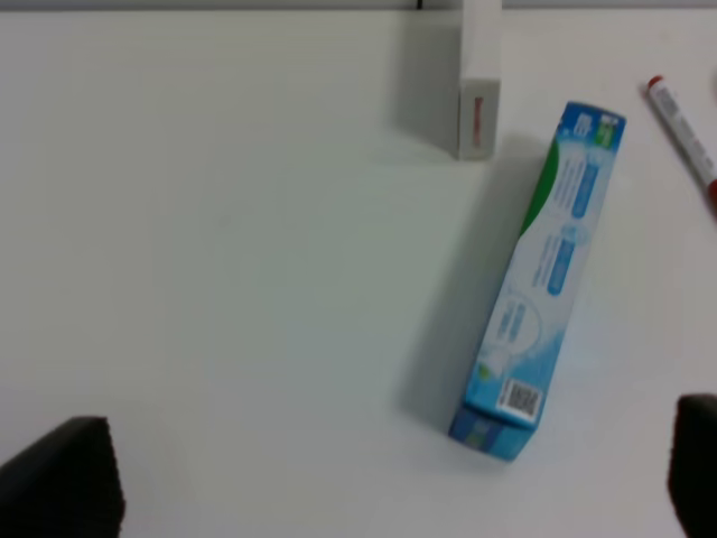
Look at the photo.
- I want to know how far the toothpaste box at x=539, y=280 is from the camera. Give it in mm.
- ~392 mm.
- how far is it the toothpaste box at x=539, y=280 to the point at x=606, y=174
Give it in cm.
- ~9.7 cm.
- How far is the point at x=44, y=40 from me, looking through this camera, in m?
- ~0.556 m.
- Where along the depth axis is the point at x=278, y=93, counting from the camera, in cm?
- ~53.4 cm.
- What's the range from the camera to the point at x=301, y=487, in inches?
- ~14.8 in.
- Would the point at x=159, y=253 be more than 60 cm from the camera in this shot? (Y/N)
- N.
